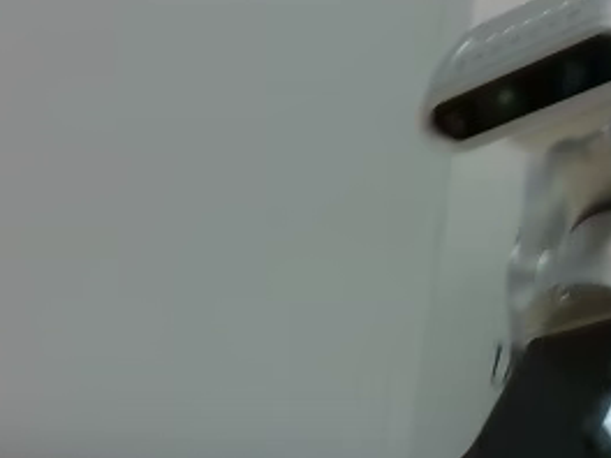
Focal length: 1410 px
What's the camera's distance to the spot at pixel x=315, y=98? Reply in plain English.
I'd estimate 0.790 m.

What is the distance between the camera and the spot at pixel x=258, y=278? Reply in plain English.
Approximately 0.808 m.

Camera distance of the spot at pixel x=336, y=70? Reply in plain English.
The camera is 0.787 m from the spot at pixel x=336, y=70.

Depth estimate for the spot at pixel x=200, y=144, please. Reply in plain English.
About 0.796 m from the camera.

